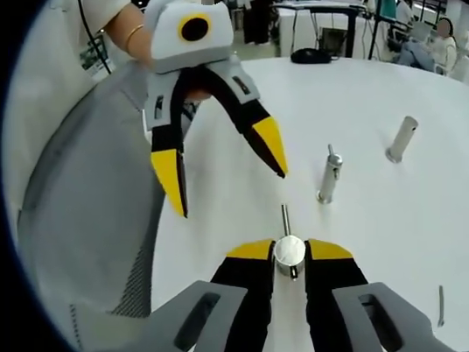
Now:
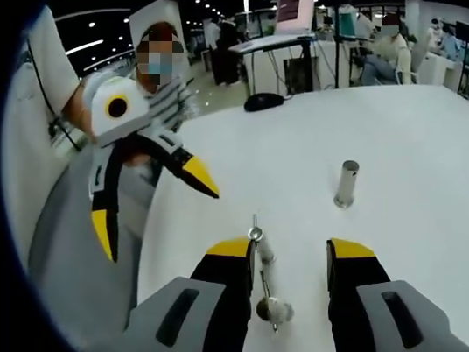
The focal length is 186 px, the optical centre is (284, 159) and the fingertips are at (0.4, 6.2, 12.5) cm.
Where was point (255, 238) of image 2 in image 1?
[337, 164]
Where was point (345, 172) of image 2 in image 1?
[405, 126]
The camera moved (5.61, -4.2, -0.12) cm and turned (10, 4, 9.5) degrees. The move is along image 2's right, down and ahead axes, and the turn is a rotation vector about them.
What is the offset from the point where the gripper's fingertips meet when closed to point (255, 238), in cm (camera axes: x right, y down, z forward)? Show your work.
In image 1: (337, 164)
Lens distortion: small
Corrected for the turn = (337, 164) rotated by (-10, -4, -9.5) degrees = (327, 189)
Parallax in x = 327 - 255 = 72 px
Pixels from centre = 327 - 284 = 43 px
Depth = (focal length * move right - pixels from centre * move ahead) / parallax = (186 * 5.61 - 43 * (-0.12)) / 72 = (1043.46 - (-5.16)) / 72 = 1048.62 / 72 = 14.6 cm
Right of the camera ~ -2.4 cm
Down from the camera ~ 6.7 cm
Offset = (right, down, depth) - fingertips = (-2.4, 6.7, 14.6) - (0.4, 6.2, 12.5) = (-2.8, 0.5, 2.1) cm
Between the fingers? no
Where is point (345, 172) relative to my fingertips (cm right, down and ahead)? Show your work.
In image 1: (405, 126)
Lens distortion: too large to triangulate
Depth by eye ~ 20.0 cm
Right of the camera ~ 6.8 cm
Down from the camera ~ 1.5 cm
Offset = (right, down, depth) - fingertips = (6.8, 1.5, 20.0) - (0.4, 6.2, 12.5) = (6.4, -4.7, 7.5) cm
Between the fingers? no
